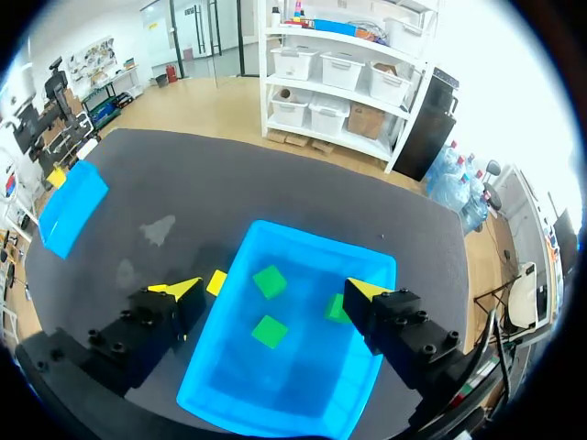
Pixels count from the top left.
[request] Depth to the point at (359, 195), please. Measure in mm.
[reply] 330
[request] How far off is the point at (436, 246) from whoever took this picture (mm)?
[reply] 269
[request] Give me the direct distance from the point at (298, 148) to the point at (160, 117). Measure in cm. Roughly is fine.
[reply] 192
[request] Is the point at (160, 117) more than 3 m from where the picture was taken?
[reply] no
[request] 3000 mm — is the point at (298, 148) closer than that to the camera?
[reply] yes
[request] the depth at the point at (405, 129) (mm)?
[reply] 1052
